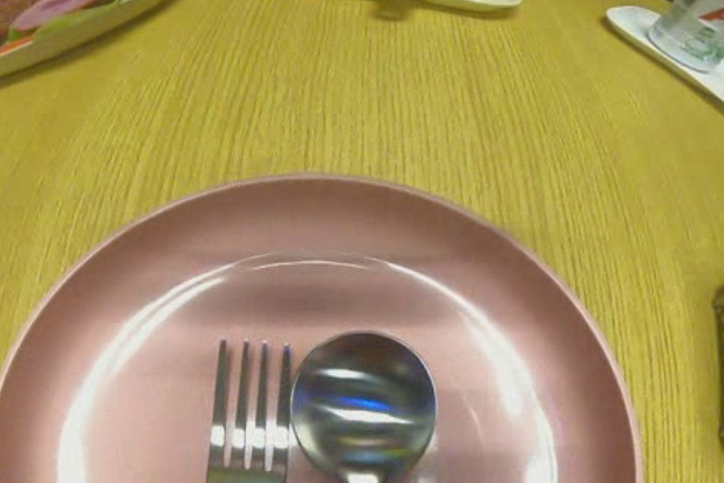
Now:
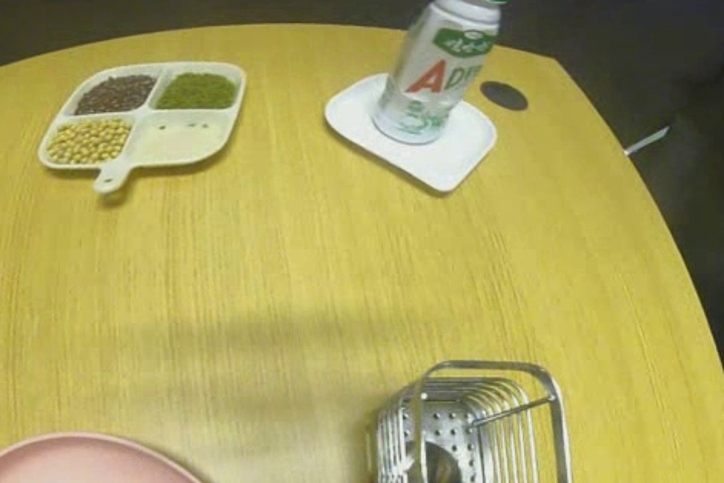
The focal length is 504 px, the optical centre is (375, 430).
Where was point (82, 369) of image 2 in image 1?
[348, 145]
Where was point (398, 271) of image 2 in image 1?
[713, 164]
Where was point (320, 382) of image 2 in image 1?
[661, 242]
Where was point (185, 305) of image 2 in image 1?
[497, 116]
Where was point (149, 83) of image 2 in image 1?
out of view
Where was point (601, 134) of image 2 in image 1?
out of view
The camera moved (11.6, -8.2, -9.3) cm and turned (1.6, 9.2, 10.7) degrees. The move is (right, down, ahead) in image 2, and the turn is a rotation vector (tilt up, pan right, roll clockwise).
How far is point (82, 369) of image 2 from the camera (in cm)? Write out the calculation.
Match in image 1: (348, 145)
Lens distortion: too large to triangulate
Depth ≈ 27.1 cm
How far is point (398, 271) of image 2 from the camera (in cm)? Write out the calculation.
Match in image 1: (713, 164)
Lens distortion: too large to triangulate
Depth ≈ 34.0 cm
